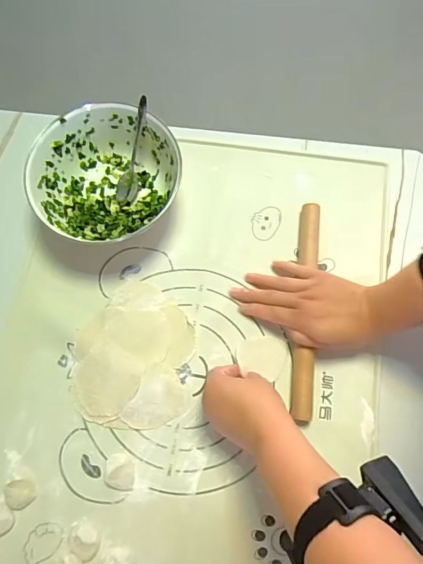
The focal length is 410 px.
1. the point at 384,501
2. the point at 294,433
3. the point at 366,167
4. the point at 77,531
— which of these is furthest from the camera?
the point at 366,167

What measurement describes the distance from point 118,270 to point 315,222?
0.281 meters

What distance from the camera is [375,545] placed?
290 mm

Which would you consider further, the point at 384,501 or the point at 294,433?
the point at 294,433

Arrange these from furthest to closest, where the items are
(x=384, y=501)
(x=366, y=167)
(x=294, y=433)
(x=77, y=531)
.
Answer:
(x=366, y=167), (x=77, y=531), (x=294, y=433), (x=384, y=501)

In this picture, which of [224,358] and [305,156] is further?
[305,156]

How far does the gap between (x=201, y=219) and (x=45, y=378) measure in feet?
0.997

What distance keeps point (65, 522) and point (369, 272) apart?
0.533 metres

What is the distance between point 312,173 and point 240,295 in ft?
0.720

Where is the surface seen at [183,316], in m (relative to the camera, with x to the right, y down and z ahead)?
(-0.038, 0.046, 0.550)

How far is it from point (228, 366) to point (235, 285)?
0.366 feet

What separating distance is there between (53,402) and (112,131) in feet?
1.254

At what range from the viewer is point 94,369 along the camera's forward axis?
1.747 feet

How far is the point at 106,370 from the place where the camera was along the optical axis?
1.734ft

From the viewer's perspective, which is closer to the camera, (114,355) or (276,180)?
(114,355)

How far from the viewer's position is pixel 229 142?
2.044 feet

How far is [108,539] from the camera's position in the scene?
1.577 feet

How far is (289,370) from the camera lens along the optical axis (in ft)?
1.717

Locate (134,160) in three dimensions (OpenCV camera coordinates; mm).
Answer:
(-115, -182, 614)

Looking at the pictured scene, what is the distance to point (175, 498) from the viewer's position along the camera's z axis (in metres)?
0.495

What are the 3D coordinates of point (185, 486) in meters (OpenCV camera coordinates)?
(-0.032, 0.249, 0.497)

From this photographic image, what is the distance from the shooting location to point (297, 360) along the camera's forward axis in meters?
0.513

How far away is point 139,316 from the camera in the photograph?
0.551m
